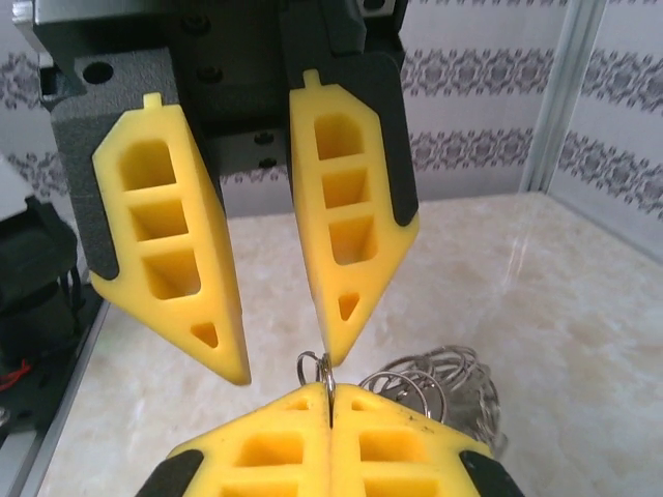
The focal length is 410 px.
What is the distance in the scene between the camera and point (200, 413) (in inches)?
13.43

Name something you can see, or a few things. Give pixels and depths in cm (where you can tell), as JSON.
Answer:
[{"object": "keyring", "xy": [327, 373]}, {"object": "keys", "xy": [435, 383], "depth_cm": 34.3}]

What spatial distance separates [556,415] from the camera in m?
0.34

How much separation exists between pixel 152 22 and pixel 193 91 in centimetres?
2.2

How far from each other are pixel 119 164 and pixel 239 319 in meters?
0.04

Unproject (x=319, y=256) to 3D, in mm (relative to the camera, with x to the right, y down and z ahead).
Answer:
(-3, 1, 91)

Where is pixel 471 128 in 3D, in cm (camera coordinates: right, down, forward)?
(25.2, -22.3, 73.1)

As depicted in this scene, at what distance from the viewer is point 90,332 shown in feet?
1.38

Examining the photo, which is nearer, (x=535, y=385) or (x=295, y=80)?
(x=295, y=80)

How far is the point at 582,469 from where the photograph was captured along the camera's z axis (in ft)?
0.99

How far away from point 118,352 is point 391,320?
0.920ft

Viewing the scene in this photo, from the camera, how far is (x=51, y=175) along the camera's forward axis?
0.61 m

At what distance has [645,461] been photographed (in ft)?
1.01

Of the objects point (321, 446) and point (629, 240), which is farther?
point (629, 240)

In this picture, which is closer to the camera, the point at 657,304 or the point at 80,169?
the point at 80,169

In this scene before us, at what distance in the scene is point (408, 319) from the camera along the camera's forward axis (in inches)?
17.61

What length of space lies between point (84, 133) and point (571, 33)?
809 mm

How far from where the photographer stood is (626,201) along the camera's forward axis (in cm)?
63.3
